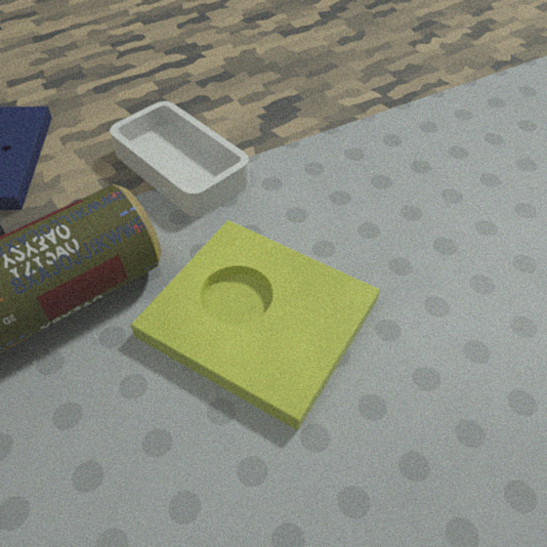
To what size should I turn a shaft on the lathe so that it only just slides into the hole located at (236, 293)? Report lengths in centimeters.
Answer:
4.1 centimetres.
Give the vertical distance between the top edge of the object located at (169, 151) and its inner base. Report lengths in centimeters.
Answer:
1.6 centimetres.
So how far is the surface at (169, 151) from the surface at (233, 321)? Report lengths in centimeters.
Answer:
15.4 centimetres.
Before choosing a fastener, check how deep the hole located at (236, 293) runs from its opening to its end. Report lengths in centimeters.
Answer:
0.8 centimetres.
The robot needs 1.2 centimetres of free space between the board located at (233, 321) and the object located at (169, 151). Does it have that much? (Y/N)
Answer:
Y.
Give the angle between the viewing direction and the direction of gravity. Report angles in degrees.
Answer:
39 degrees.
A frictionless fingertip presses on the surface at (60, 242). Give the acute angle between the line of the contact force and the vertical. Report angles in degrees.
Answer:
23 degrees.
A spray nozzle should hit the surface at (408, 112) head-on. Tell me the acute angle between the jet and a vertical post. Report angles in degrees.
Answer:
0 degrees.
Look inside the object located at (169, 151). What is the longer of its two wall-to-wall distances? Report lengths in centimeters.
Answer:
8.6 centimetres.
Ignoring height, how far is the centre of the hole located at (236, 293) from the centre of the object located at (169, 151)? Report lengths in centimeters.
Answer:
12.9 centimetres.
